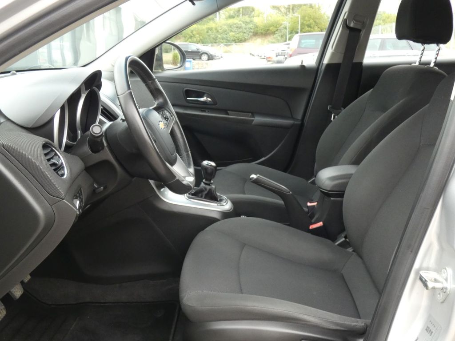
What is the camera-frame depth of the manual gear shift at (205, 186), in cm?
154.4
